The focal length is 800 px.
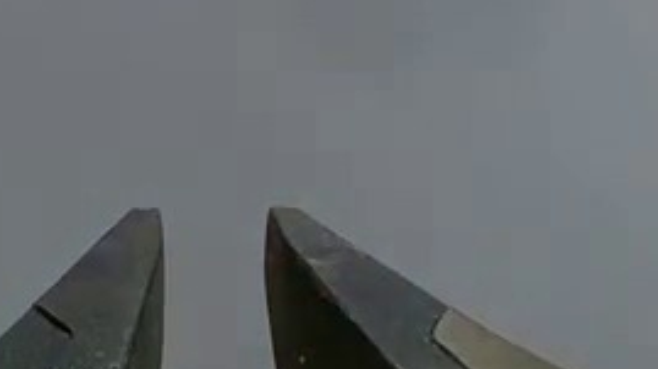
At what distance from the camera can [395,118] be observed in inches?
11.04

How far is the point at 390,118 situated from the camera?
0.921 feet

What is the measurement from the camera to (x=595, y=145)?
0.27 meters

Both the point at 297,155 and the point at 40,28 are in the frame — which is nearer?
the point at 297,155

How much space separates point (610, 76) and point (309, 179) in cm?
10.2

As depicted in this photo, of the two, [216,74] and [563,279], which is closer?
[563,279]

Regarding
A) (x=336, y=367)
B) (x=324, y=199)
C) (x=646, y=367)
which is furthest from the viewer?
(x=324, y=199)

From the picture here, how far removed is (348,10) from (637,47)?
0.10m

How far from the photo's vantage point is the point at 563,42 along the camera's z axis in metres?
0.29

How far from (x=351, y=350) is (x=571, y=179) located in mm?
196

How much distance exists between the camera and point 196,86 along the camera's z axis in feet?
0.97

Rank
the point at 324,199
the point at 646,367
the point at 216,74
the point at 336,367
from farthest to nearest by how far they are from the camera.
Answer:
the point at 216,74, the point at 324,199, the point at 646,367, the point at 336,367

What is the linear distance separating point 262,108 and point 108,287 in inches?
8.43

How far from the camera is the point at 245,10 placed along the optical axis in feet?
1.02

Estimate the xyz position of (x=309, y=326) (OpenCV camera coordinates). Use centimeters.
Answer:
(-0.3, 1.5, 9.0)

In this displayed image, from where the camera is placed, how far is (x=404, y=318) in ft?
0.26

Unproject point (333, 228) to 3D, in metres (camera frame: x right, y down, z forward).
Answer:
(0.000, 0.014, 0.263)

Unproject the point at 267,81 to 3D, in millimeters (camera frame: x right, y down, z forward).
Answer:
(-23, -38, 294)

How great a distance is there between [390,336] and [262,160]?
0.675 ft

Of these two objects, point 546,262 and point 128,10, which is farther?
point 128,10

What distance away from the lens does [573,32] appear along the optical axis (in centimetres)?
28.9

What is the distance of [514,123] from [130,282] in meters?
0.21

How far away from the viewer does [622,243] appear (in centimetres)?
25.2
